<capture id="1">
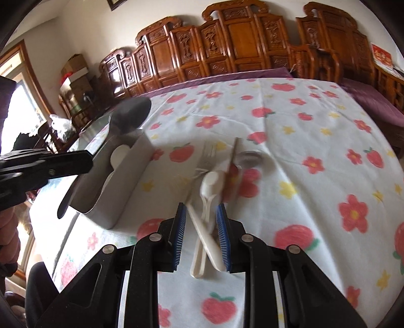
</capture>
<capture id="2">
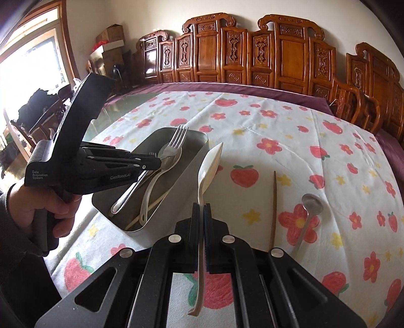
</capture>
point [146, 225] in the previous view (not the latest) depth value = 20.4 cm
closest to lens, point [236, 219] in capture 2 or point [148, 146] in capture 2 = point [236, 219] in capture 2
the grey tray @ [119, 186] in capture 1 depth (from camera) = 22.9 cm
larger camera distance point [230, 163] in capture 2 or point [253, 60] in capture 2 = point [253, 60] in capture 2
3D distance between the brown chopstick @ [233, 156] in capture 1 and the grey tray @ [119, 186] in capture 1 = 19.3 cm
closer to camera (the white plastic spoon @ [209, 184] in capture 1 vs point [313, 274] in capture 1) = point [313, 274] in capture 1
